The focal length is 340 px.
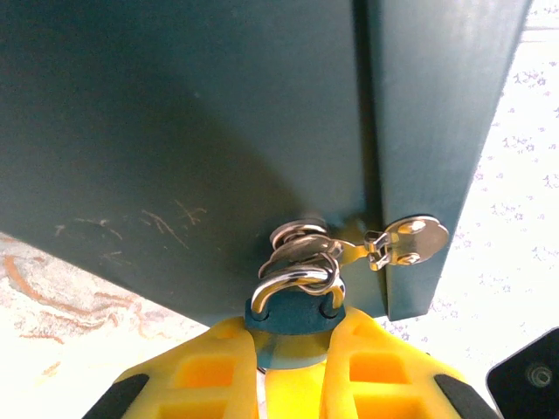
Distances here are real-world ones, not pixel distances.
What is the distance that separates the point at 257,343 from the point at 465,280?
565 millimetres

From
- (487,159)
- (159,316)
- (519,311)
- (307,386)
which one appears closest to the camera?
(307,386)

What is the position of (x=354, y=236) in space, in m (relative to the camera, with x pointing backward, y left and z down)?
(-0.083, -0.017, 0.006)

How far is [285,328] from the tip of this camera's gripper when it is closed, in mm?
15

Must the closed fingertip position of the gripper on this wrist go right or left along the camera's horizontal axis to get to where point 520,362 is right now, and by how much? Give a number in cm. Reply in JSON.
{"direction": "right", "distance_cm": 9.3}

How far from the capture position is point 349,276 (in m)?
0.105

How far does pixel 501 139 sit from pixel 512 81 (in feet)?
0.349

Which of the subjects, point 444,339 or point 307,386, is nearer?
point 307,386

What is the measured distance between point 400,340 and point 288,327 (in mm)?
25

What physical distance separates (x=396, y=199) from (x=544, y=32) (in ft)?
2.300

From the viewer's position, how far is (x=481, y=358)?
522 mm

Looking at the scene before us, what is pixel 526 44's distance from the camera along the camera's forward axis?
58.8 centimetres

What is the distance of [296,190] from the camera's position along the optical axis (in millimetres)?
71

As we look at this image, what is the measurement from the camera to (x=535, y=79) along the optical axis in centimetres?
57.2

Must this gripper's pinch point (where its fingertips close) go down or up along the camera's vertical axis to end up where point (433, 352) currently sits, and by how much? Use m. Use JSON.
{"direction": "down", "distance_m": 0.194}

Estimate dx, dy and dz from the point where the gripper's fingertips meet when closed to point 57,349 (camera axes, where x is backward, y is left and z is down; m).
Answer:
(-0.038, 0.089, 0.019)

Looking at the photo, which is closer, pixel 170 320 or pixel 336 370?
pixel 336 370

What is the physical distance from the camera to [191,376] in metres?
0.071

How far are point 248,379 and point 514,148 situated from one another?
65.0cm

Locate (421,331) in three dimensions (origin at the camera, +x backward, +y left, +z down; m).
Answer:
(-0.559, -0.226, 0.199)

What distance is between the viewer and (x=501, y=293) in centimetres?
53.0

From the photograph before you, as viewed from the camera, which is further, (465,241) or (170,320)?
(465,241)

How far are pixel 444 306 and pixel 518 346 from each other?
0.369 ft

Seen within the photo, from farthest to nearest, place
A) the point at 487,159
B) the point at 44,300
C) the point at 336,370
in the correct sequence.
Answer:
the point at 487,159 → the point at 44,300 → the point at 336,370

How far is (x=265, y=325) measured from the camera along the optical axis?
0.081m

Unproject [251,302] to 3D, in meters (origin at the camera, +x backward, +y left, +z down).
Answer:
(-0.081, 0.007, 0.022)

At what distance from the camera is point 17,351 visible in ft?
0.385
